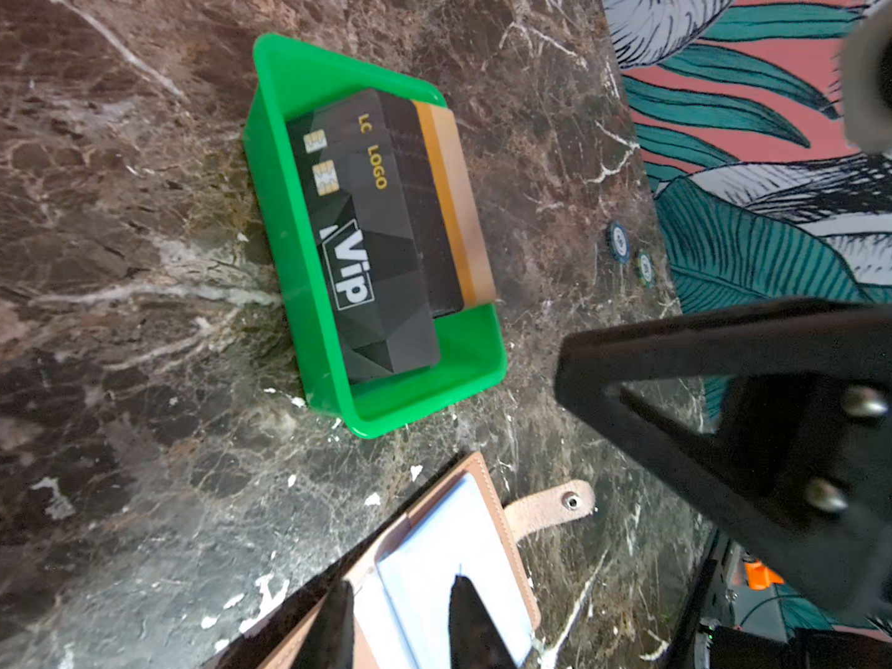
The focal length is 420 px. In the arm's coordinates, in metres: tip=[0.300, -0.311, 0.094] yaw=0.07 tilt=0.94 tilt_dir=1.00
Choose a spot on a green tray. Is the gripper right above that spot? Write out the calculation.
Green tray: pixel (278, 213)
Going straight down, the gripper lands at: (256, 553)
Offset right in the picture ≈ -0.011 m, after correcting for the viewing angle (in raw pixels, the point is right of the landing spot)
Offset up in the picture ≈ 0.112 m
Picture right, in the arm's axes = (cos(yaw), sin(yaw)) = (cos(0.07), sin(0.07)) = (0.998, 0.070)
Picture up, in the arm's axes = (-sin(yaw), cos(yaw)) = (-0.070, 0.998)
Move = offset right × picture right + offset up × picture up = -0.011 × (0.998, 0.070) + 0.112 × (-0.070, 0.998) = (-0.019, 0.111) m
New position = tip + move = (0.300, -0.311) + (-0.019, 0.111) = (0.281, -0.200) m
Length of the move = √((-0.019)² + 0.111²) = 0.113 m
Lined up (within 0.02 m)? 0.113 ≥ 0.02, so no
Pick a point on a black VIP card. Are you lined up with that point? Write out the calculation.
Black VIP card: pixel (375, 259)
Going straight down, the gripper lands at: (256, 553)
Offset right in the picture ≈ 0.022 m
Offset up in the picture ≈ 0.101 m
Picture right, in the arm's axes = (cos(yaw), sin(yaw)) = (cos(0.07), sin(0.07)) = (0.998, 0.070)
Picture up, in the arm's axes = (-sin(yaw), cos(yaw)) = (-0.070, 0.998)
Move = offset right × picture right + offset up × picture up = 0.022 × (0.998, 0.070) + 0.101 × (-0.070, 0.998) = (0.015, 0.102) m
New position = tip + move = (0.300, -0.311) + (0.015, 0.102) = (0.315, -0.209) m
Length of the move = √(0.015² + 0.102²) = 0.103 m
Lined up (within 0.02 m)? 0.103 ≥ 0.02, so no
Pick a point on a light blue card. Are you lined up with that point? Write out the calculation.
Light blue card: pixel (459, 537)
Going straight down, the gripper lands at: (256, 553)
Offset right in the picture ≈ 0.098 m
Offset up in the picture ≈ -0.004 m
Picture right, in the arm's axes = (cos(yaw), sin(yaw)) = (cos(0.07), sin(0.07)) = (0.998, 0.070)
Picture up, in the arm's axes = (-sin(yaw), cos(yaw)) = (-0.070, 0.998)
Move = offset right × picture right + offset up × picture up = 0.098 × (0.998, 0.070) + (-0.004) × (-0.070, 0.998) = (0.098, 0.003) m
New position = tip + move = (0.300, -0.311) + (0.098, 0.003) = (0.398, -0.308) m
Length of the move = √(0.098² + 0.003²) = 0.098 m
Lined up (within 0.02 m)? 0.098 ≥ 0.02, so no
